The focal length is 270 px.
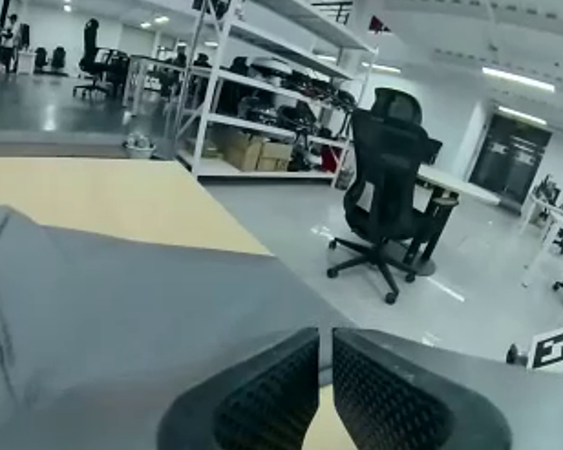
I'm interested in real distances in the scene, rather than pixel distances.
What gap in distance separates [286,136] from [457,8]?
9.114 ft

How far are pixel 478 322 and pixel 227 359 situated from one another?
6.387 feet

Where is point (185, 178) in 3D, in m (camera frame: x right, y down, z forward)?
(-0.179, -0.084, 0.504)

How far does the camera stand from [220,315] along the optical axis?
0.796 ft

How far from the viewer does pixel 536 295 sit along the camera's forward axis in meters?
2.006

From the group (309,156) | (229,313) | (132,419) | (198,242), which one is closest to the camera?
(132,419)

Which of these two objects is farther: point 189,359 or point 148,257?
point 148,257

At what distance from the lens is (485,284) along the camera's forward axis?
80.01 inches

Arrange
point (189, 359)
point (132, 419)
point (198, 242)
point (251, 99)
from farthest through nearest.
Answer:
point (251, 99)
point (198, 242)
point (189, 359)
point (132, 419)

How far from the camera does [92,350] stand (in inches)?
6.94

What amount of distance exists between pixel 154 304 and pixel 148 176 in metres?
0.308

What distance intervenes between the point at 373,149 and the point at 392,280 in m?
0.837

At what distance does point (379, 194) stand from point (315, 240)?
79.0 centimetres

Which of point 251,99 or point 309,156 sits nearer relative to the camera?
point 251,99

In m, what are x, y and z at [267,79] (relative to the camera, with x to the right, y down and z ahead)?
(-0.157, -1.353, 2.385)

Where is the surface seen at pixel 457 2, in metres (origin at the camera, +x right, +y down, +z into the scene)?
(2.121, -2.770, 2.352)

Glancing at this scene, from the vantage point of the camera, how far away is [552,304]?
190.6 cm

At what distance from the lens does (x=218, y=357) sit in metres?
0.204

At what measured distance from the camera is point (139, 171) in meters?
0.483

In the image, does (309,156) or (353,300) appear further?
(309,156)

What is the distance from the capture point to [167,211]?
15.17 inches

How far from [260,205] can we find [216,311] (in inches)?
84.58

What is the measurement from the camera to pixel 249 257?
0.334m
